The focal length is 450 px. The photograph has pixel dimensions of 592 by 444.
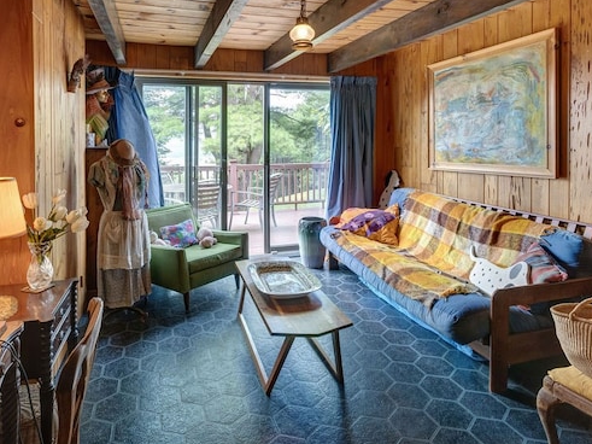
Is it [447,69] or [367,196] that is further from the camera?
[367,196]

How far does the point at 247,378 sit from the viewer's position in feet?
8.68

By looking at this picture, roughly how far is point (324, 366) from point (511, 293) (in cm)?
113

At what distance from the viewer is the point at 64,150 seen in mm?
3029

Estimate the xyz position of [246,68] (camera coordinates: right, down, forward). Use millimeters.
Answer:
(-529, -1637, 4830)

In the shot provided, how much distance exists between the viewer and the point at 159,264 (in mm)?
3703

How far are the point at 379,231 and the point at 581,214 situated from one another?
5.80 ft

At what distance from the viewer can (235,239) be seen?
4209 millimetres

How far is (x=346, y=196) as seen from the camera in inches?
204

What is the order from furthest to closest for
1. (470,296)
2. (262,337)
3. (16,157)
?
(262,337)
(470,296)
(16,157)

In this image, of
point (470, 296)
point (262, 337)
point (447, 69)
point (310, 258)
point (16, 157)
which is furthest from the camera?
point (310, 258)

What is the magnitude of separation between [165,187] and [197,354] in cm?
248

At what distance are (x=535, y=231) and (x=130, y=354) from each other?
2.80m

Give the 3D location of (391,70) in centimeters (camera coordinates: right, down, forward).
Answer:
(108, -172, 522)

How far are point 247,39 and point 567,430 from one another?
3909 millimetres

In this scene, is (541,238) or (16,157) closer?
(16,157)

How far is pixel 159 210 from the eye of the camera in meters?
4.18

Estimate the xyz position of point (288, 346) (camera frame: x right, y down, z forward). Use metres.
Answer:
(-0.04, 0.66, 2.39)

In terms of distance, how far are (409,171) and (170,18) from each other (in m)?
2.87

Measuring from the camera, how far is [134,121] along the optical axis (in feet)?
14.6

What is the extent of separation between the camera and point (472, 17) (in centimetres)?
301

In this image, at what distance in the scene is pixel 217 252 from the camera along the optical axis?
12.9 ft
